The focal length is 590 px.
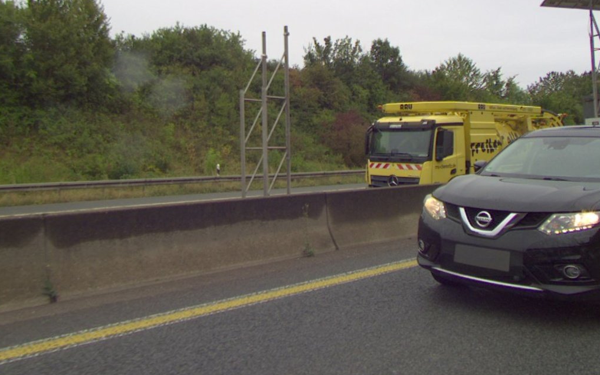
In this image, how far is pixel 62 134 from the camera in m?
29.7

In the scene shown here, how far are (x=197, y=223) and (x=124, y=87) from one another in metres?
32.5

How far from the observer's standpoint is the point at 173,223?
6438 mm

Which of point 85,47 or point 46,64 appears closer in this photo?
point 46,64

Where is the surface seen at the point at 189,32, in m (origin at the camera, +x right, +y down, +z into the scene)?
(-8.42, -11.36, 43.41)

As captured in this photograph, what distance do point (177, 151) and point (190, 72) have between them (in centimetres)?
771

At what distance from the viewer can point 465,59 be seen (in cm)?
6229

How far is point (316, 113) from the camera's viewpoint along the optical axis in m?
45.2

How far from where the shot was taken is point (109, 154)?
29830 millimetres

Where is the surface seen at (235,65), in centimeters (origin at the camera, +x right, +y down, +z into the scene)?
(-498, -910, 4449)

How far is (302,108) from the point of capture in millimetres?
44736

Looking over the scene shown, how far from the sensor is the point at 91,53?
35890mm

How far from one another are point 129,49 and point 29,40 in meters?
6.13

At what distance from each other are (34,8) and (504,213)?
32.6 meters

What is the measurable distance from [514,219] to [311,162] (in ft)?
105

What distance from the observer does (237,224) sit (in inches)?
281

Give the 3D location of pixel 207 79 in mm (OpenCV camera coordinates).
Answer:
(-6567, -7428, 40917)

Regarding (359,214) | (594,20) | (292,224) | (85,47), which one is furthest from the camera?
(85,47)

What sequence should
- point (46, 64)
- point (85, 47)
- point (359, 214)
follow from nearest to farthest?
point (359, 214) < point (46, 64) < point (85, 47)

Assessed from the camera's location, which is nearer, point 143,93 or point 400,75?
point 143,93

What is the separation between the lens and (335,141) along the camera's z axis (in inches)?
1676

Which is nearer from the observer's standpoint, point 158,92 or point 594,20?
point 594,20

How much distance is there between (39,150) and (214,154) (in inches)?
360
